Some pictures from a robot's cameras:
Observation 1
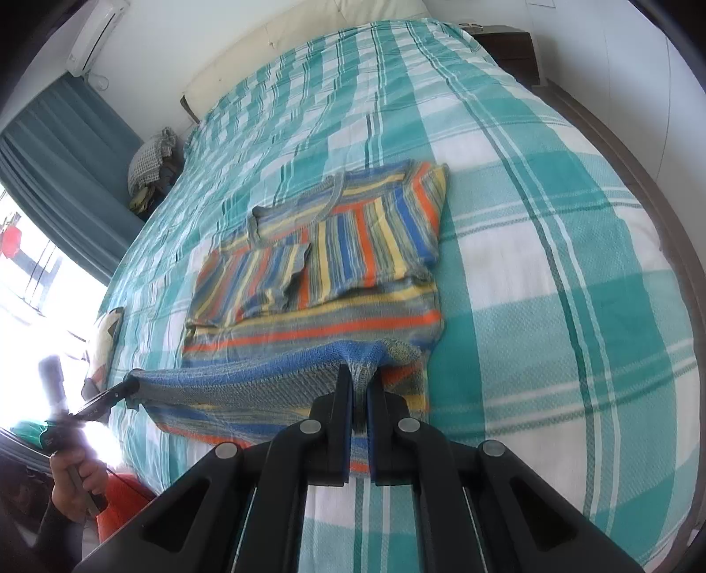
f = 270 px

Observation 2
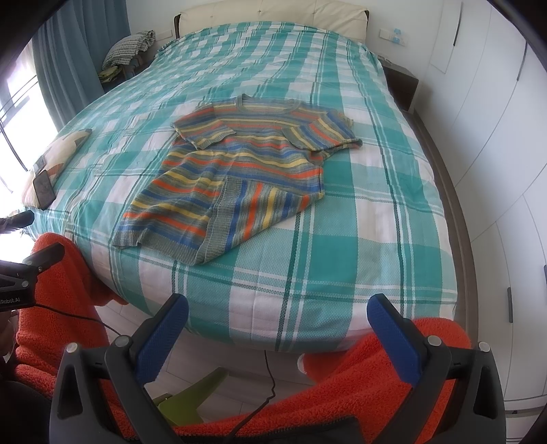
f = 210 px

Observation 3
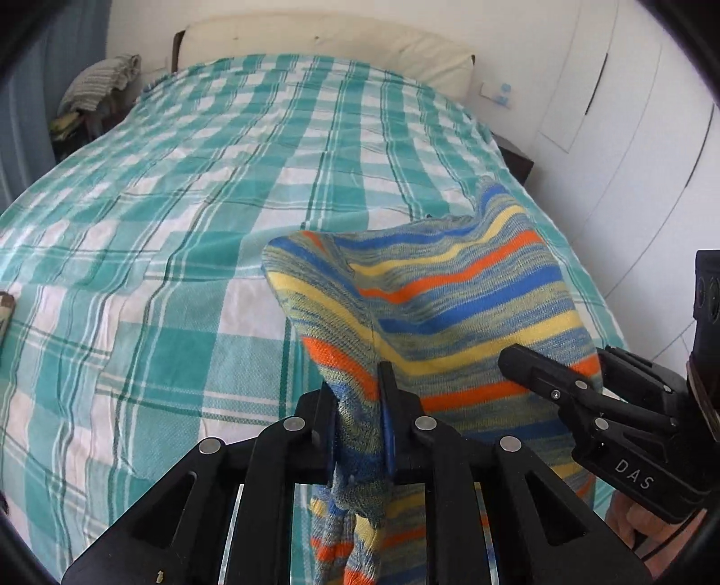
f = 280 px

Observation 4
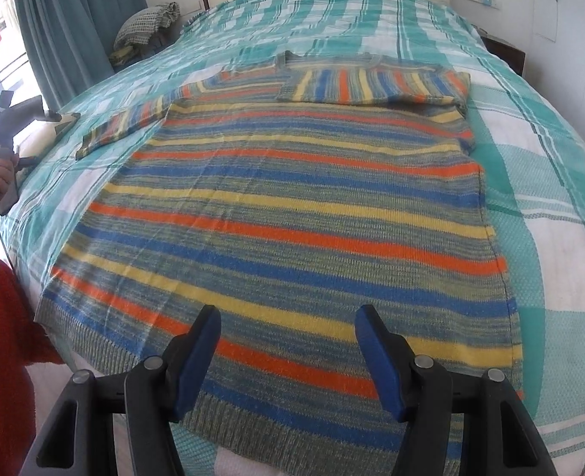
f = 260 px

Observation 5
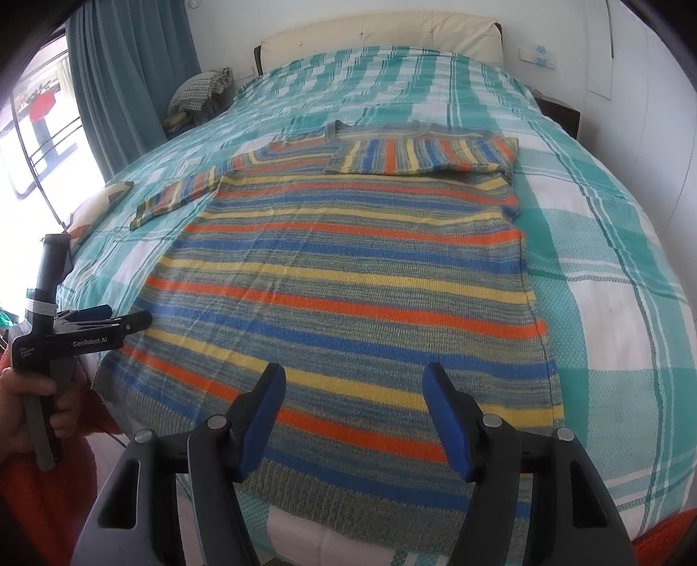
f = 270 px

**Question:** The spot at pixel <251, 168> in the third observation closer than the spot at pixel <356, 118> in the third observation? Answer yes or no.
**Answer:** Yes

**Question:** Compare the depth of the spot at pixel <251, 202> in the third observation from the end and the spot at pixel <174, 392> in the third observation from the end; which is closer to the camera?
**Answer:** The spot at pixel <174, 392> in the third observation from the end

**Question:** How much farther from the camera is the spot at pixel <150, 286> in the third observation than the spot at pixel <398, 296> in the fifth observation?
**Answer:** 10.5 cm

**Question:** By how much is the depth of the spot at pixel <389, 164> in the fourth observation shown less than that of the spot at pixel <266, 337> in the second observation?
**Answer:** 9.9 cm

